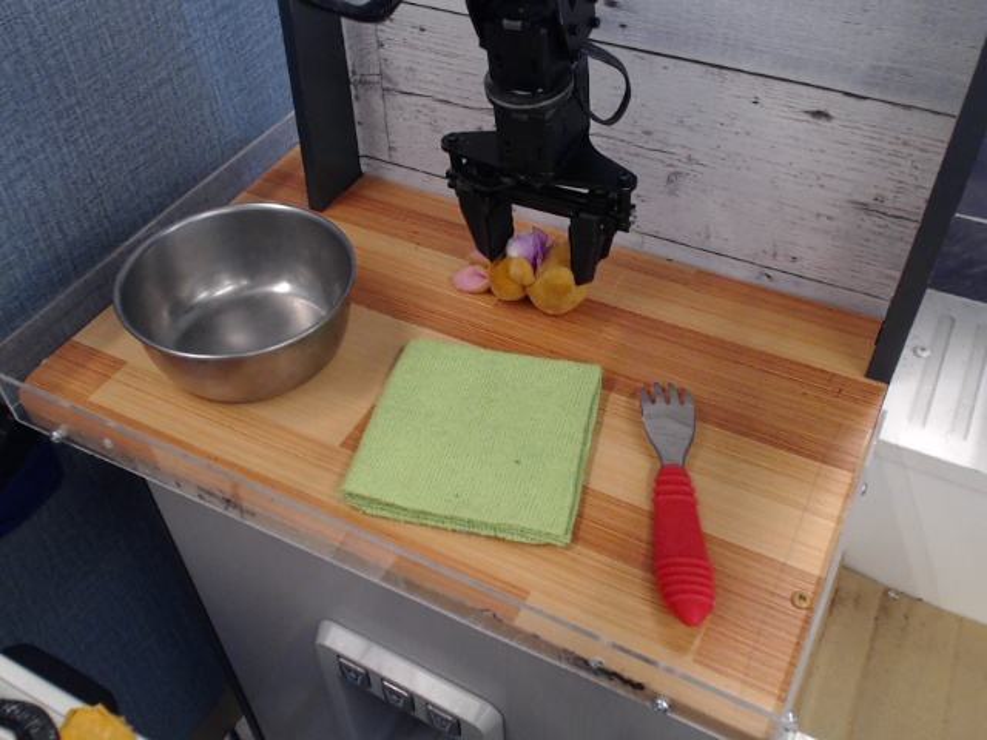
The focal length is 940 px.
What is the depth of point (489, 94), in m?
0.415
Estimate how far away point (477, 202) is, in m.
0.475
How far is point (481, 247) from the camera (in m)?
0.503
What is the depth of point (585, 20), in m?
0.404
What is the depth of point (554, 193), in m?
0.464
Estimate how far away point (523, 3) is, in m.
0.396
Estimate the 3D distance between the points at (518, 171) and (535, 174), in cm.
0.9
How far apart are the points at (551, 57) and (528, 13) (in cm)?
2.0
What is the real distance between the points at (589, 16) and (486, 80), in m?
0.053
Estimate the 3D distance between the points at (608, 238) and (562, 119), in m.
0.077
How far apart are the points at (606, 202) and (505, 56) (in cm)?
8.7
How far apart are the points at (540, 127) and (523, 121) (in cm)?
0.8
